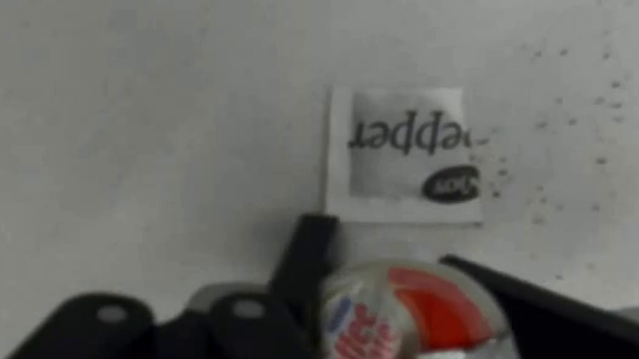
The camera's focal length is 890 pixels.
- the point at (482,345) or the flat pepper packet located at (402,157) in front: point at (482,345)
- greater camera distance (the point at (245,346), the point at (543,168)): point at (543,168)
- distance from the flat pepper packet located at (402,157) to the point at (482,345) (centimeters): 4.3
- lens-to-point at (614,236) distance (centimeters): 17.5
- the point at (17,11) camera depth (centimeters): 16.2
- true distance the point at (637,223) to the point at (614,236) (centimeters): 0.5
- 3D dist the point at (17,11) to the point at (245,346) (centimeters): 8.4
